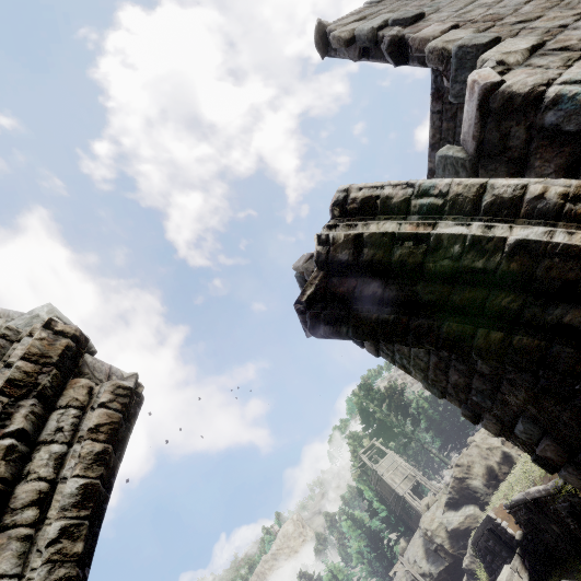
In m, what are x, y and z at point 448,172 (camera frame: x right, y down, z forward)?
(1.72, -1.28, 3.76)

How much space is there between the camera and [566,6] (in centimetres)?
390

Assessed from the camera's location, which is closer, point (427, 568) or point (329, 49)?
point (329, 49)

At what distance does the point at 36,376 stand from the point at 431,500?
3506 centimetres

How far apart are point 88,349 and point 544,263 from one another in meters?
2.84

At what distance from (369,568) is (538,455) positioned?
70.4 metres

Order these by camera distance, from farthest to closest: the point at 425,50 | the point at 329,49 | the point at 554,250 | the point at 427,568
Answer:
the point at 427,568
the point at 329,49
the point at 425,50
the point at 554,250

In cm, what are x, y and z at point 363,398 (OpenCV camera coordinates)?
(1011, 1474, 4724)

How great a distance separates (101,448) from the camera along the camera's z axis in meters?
1.92

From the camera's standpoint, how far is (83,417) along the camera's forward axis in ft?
6.57

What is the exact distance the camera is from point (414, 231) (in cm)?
178

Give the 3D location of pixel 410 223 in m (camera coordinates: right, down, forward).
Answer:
(0.65, -0.36, 1.86)

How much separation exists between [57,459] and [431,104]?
10756 millimetres

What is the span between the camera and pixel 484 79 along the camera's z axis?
3030 mm

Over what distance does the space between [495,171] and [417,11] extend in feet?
10.7

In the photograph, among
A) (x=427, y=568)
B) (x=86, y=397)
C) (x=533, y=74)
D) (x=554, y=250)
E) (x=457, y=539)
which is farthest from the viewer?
(x=427, y=568)

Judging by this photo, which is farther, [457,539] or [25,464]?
[457,539]

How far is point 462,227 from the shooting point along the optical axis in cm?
176

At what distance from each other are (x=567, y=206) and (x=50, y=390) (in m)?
2.77

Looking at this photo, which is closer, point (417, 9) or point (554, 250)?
point (554, 250)

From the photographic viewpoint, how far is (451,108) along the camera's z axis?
8997mm

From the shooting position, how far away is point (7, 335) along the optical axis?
6.63 ft

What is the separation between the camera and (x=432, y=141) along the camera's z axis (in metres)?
9.98
